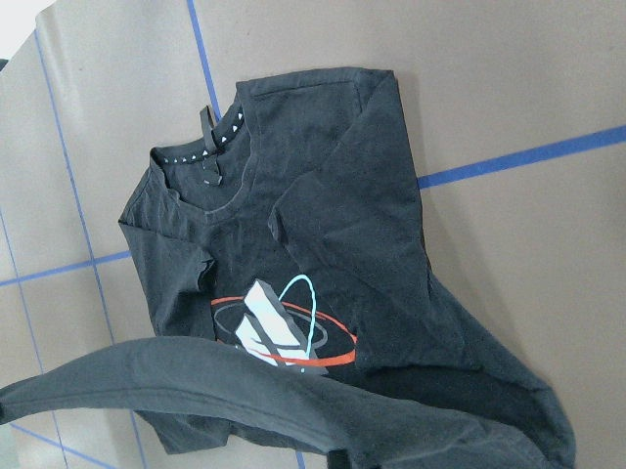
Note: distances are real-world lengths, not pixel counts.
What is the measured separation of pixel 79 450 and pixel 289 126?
2.995 ft

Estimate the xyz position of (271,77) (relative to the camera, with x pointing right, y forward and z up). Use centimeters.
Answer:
(-4.2, 44.1, 15.2)

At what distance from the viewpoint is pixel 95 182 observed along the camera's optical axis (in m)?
0.710

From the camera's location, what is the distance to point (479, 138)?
330mm

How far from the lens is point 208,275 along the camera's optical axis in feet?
1.844

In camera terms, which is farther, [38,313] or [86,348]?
[38,313]

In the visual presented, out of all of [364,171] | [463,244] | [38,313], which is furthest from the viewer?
[38,313]

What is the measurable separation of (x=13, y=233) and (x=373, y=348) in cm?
91.8

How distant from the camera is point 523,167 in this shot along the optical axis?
12.39 inches

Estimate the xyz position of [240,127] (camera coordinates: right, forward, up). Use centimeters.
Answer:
(-7.9, 48.1, 11.3)

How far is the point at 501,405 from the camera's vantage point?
0.353 meters

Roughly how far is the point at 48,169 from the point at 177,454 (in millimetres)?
542

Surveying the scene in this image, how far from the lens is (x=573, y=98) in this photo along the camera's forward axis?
290mm

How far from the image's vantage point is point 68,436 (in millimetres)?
991

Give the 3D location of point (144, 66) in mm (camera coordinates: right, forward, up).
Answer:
(-216, 573, 211)

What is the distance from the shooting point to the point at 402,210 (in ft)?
1.239

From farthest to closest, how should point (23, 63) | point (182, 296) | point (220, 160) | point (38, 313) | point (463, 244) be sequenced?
point (38, 313), point (23, 63), point (182, 296), point (220, 160), point (463, 244)

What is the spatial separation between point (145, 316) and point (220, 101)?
1.201ft

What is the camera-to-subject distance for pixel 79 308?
32.84 inches

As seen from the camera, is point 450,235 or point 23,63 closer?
point 450,235

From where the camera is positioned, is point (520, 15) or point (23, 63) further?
point (23, 63)

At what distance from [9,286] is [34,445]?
439 millimetres

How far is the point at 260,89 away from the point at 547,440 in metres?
0.390
